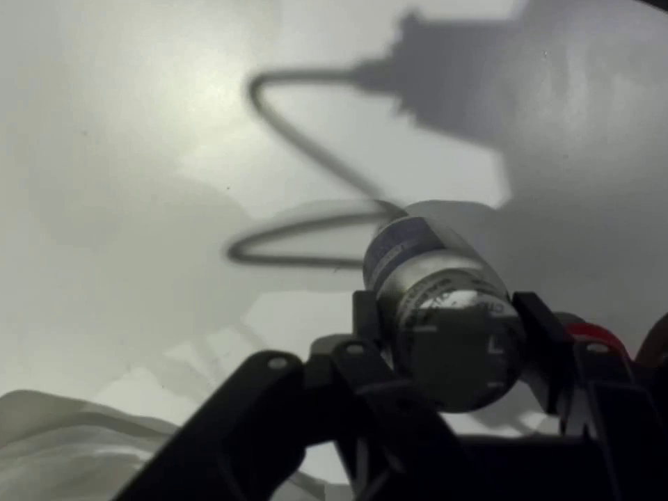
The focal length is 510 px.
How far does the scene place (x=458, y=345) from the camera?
143 millimetres

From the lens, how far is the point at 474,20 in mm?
221

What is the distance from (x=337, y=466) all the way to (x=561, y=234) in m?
0.184

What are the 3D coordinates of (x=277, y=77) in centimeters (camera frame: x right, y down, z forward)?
(-2.5, -7.8, 23.2)

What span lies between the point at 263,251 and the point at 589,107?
17.0cm

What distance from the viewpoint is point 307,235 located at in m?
0.257

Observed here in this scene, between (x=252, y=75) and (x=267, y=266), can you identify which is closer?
(x=252, y=75)

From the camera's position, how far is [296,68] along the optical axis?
230 millimetres

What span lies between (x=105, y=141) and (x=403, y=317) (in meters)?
0.175

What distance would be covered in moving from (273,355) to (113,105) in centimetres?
17.4

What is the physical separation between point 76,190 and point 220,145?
0.074 m

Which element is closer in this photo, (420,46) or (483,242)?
(420,46)

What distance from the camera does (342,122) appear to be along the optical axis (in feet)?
0.779

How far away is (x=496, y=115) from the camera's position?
23.4 centimetres

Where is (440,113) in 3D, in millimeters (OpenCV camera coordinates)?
(49, -63, 235)

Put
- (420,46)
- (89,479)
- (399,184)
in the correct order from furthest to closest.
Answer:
(89,479)
(399,184)
(420,46)

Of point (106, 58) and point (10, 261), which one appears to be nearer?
point (106, 58)

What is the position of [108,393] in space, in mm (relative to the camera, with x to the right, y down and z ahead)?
(-125, 80, 290)

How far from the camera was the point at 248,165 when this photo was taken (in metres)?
0.246

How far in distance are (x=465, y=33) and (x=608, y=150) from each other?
88 millimetres

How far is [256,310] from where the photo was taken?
0.271m

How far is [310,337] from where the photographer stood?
0.275m

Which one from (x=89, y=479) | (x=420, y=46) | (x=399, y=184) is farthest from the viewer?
(x=89, y=479)
